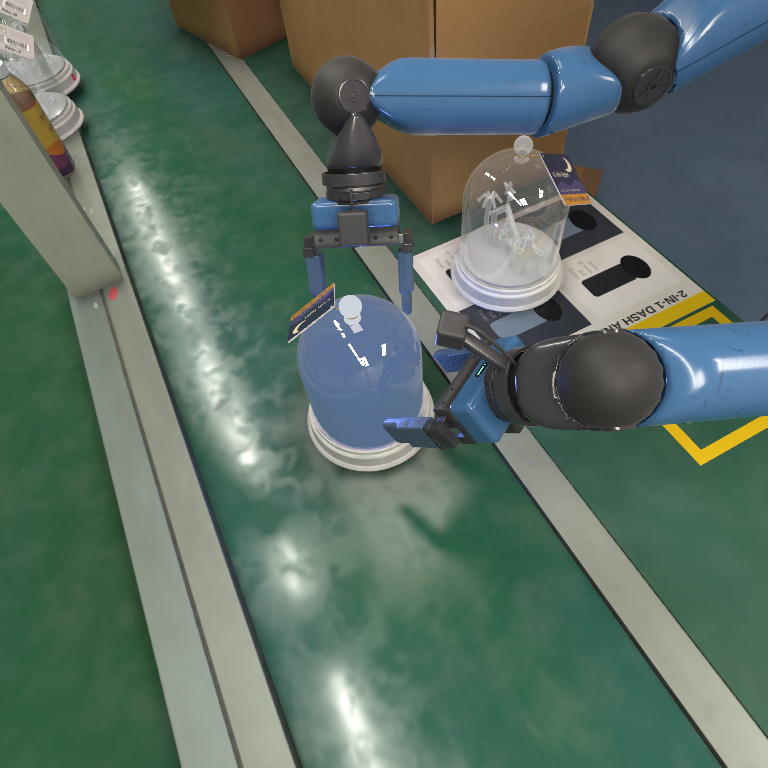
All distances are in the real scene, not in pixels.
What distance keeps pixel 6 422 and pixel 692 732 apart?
883mm

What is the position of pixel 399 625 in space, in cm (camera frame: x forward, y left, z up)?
(58.4, -1.6, -25.2)

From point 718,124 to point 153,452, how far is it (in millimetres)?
2498

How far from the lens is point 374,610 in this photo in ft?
1.948

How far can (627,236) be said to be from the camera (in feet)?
2.848

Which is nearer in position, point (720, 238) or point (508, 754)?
point (508, 754)

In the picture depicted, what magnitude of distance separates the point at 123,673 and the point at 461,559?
0.372 metres

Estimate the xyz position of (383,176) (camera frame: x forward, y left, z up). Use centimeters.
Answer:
(60.5, 0.1, 22.4)

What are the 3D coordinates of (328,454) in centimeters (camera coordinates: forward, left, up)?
(69.3, 6.9, -8.7)

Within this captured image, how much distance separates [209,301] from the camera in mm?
868

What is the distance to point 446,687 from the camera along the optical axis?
548 mm

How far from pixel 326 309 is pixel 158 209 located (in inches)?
23.61

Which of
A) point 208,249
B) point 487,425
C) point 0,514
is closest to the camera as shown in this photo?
point 487,425

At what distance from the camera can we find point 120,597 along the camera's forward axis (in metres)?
0.623

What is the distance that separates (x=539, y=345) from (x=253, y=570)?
1.324ft

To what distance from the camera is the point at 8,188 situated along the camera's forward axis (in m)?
0.711

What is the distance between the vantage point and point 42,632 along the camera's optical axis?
0.608m

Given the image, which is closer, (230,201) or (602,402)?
(602,402)

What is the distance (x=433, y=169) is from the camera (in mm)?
836

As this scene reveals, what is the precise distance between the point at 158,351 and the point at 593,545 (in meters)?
0.637

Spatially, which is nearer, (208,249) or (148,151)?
(208,249)

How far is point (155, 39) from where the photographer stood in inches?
54.64

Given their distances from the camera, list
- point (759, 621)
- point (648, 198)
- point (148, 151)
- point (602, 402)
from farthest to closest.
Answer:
point (648, 198)
point (148, 151)
point (759, 621)
point (602, 402)
